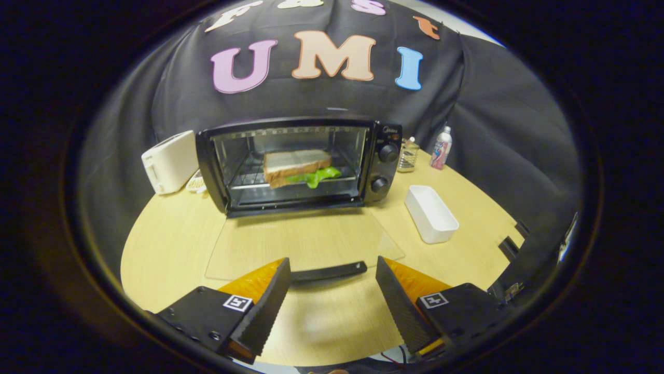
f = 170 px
Q1. Do you think the toaster oven @ (298,163) or point (348,214) is closer to the camera? Format: JSON
A1. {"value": "toaster oven @ (298,163)"}

Q2. What distance is there between point (444,241) and the bottle @ (441,148), in m? Format: JSON
A2. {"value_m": 0.430}

Q3. Estimate depth: point (194,188). In m, please. Format: JSON
A3. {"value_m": 0.332}

Q4. hey which is further back, the bottle @ (441,148) or point (442,245)
Format: JSON
A4. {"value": "bottle @ (441,148)"}

